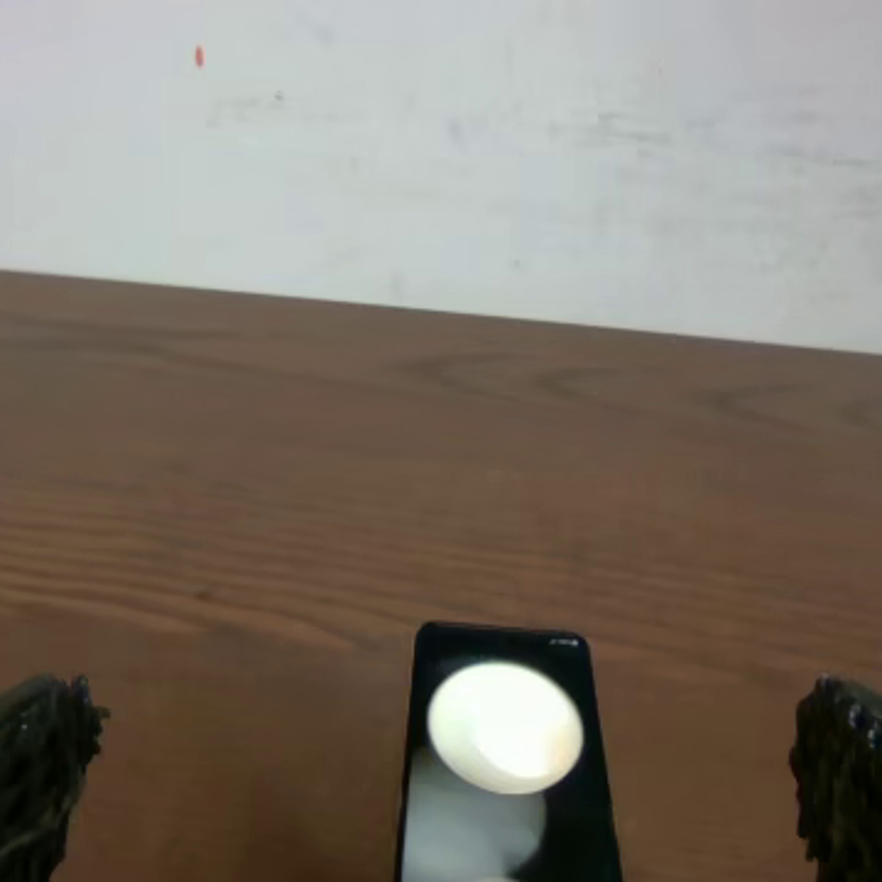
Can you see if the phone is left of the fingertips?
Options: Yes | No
No
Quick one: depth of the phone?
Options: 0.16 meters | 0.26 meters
0.26 meters
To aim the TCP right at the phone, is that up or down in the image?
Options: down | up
down
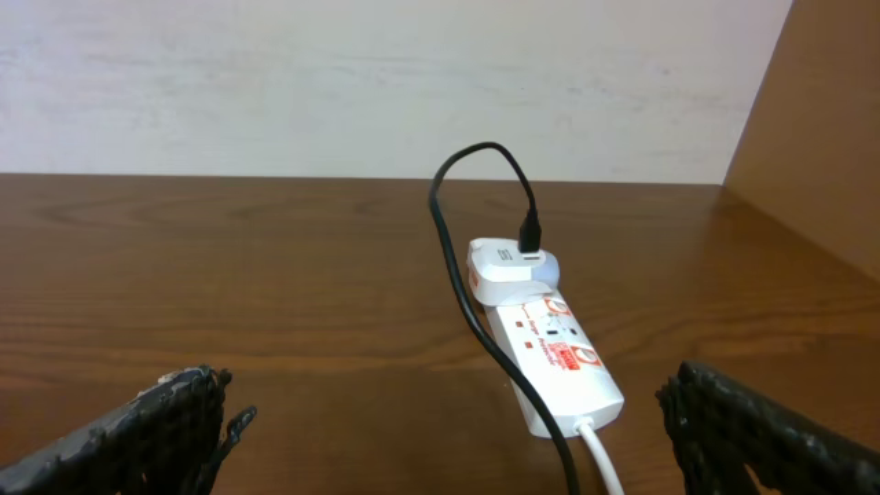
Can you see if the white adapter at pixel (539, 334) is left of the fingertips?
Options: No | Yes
No
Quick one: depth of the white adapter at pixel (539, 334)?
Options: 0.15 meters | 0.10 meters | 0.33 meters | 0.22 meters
0.33 meters
